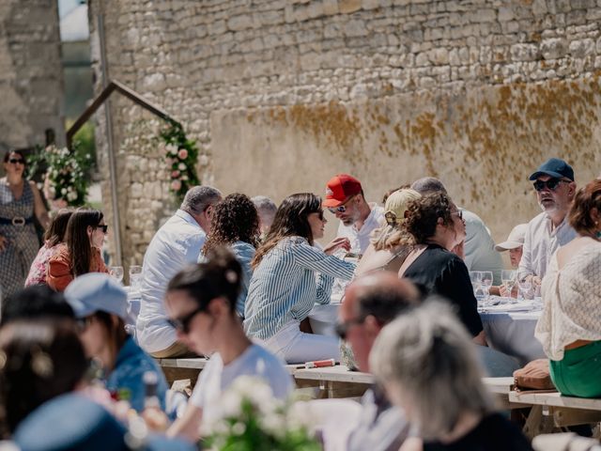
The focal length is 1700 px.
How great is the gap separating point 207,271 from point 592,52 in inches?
422

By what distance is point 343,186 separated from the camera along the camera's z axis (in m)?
12.3

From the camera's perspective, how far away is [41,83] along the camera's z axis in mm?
27565

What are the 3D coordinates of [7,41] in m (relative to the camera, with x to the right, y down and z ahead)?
(-4.65, -2.92, 26.96)

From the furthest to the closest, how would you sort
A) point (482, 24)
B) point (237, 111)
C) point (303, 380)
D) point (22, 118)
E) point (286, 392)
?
point (22, 118) > point (237, 111) > point (482, 24) > point (303, 380) > point (286, 392)

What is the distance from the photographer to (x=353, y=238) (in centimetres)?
1276

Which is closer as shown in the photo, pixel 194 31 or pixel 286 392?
pixel 286 392

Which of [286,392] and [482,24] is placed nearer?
[286,392]

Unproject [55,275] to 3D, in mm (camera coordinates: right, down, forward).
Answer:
(-1533, 315, 10643)

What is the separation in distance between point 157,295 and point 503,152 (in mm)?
6688

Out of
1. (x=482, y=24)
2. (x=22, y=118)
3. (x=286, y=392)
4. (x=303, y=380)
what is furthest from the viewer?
(x=22, y=118)

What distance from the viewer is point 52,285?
10.7 metres

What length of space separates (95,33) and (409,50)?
6.96 metres

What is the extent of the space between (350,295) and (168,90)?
1710 centimetres

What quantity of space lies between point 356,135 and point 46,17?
10265mm

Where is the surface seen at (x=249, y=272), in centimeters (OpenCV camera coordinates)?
(-32, 29, 1049)

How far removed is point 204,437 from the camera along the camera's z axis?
19.9ft

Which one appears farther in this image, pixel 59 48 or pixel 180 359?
pixel 59 48

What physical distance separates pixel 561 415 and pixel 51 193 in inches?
584

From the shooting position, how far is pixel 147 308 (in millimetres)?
10854

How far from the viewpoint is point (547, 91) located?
16.2 m

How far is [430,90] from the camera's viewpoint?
58.0 ft

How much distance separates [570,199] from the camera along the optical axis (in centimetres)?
1098
